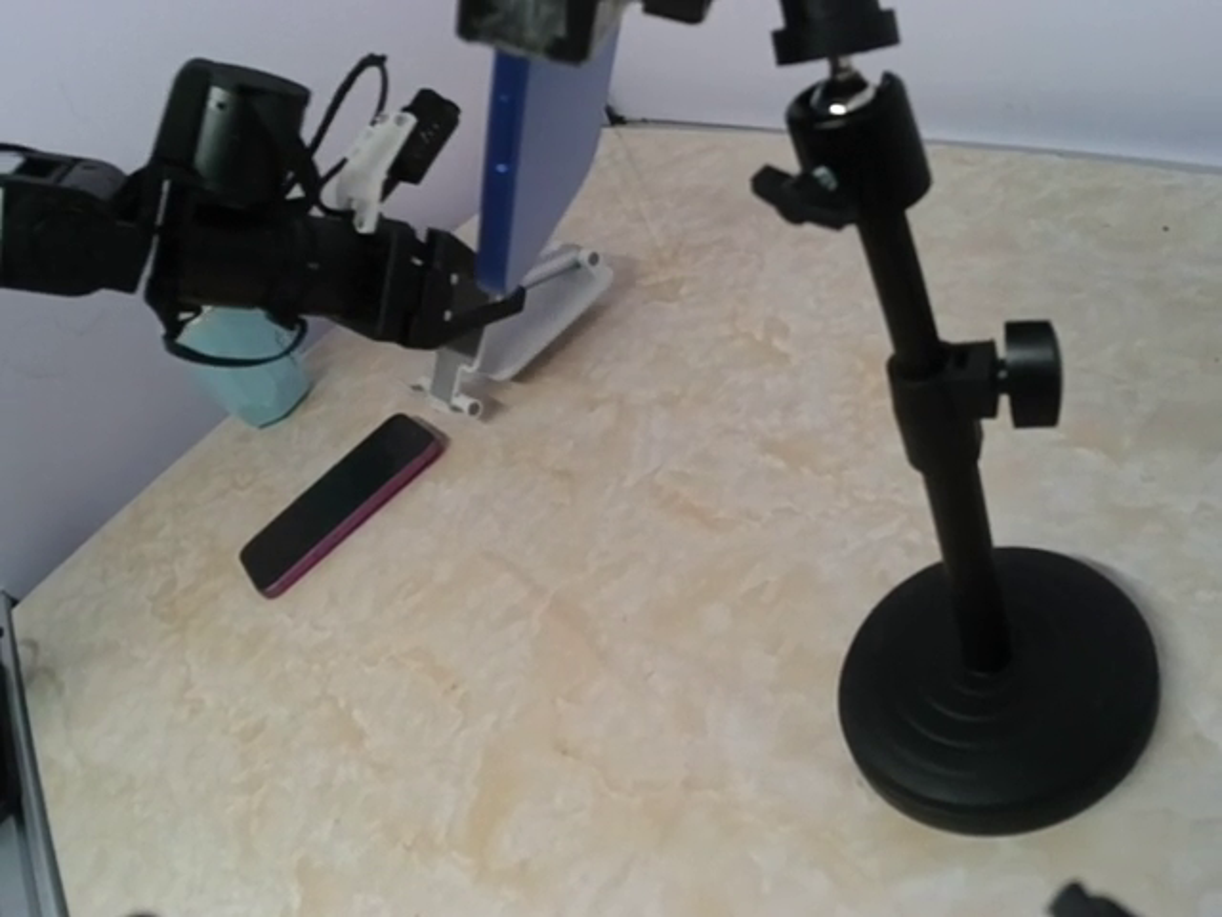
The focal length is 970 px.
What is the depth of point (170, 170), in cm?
45.0
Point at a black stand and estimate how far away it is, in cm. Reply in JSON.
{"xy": [999, 682], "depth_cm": 30.8}
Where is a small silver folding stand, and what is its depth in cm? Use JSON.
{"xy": [569, 276], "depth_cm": 63.9}
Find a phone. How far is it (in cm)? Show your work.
Location: (392, 457)
Opposite edges: (251, 579), (426, 426)
Span in the image = √((426 − 251)² + (579 − 426)²) = 232 px
Physical span ≈ 14.9 cm
Distance from the camera = focal length × physical span ÷ span in the image = 970 × 14.9 ÷ 232 = 62.3 cm
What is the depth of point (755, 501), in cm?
45.4
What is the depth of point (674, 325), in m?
0.599
